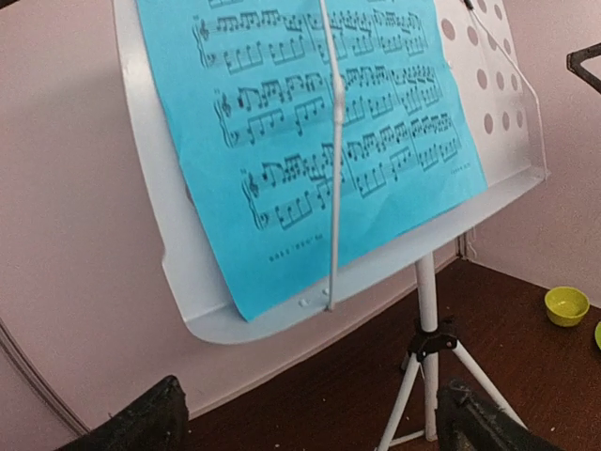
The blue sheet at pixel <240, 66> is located 5.6 in from the end effector's fingertips.
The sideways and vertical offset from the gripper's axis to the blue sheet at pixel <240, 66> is 1.3 in left and 4.1 in up.
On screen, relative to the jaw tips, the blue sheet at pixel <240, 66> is higher.
